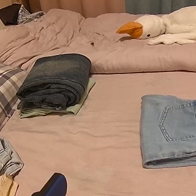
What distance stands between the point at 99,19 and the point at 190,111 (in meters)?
0.963

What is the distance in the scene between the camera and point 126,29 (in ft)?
2.311

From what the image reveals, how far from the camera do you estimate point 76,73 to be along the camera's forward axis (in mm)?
500

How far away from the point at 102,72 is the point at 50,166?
394 millimetres

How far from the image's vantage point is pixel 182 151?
26.0 cm

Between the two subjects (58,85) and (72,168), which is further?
(58,85)

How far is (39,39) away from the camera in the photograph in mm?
843

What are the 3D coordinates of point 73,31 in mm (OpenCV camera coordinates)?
(-175, -439, 1021)

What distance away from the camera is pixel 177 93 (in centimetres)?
45.3

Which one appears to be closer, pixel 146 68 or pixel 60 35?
pixel 146 68

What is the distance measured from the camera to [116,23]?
38.17 inches

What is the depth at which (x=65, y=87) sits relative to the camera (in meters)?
0.454

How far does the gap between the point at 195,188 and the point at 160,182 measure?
6.7cm

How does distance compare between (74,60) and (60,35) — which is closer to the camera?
(74,60)

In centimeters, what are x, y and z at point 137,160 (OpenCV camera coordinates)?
(7.7, 12.4, 30.4)

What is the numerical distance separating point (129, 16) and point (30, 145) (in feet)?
3.213

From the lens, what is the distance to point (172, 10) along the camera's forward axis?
107.2 cm
